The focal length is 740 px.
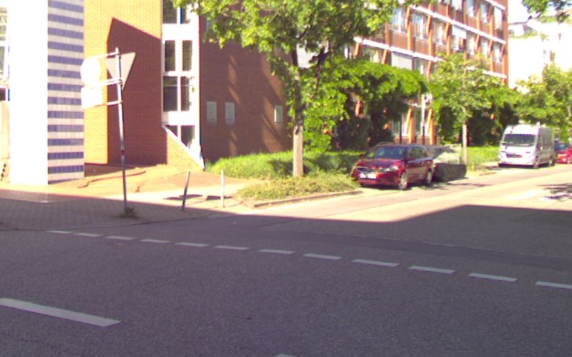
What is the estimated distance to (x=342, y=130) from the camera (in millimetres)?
41150

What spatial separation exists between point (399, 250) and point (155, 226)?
5.17 meters

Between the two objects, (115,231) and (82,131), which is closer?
(115,231)

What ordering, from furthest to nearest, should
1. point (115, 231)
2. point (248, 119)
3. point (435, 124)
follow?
point (435, 124) → point (248, 119) → point (115, 231)

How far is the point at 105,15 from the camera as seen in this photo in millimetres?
27030

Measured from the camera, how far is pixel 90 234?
12.8 metres

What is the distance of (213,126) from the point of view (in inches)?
1263

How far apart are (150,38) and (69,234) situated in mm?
16163

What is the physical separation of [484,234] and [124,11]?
58.0ft

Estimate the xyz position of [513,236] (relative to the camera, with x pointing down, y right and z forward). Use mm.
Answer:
(927, 3787, 13913)

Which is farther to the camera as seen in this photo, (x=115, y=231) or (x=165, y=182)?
(x=165, y=182)

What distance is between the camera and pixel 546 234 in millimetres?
14266

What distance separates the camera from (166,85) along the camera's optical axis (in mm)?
30802

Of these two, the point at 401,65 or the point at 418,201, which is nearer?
the point at 418,201

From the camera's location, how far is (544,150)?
47.0m

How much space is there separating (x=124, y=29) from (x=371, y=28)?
11471mm

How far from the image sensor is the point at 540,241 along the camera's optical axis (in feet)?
44.1

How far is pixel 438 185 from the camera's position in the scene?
30.4 m

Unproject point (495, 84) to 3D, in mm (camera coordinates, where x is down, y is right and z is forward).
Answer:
(-4481, 9789, 37878)

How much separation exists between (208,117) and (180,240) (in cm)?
1996

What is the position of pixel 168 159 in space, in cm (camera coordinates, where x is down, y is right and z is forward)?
(-67, -446, 2805)

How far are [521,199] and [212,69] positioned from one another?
14.1m

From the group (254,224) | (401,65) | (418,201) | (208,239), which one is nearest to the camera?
(208,239)
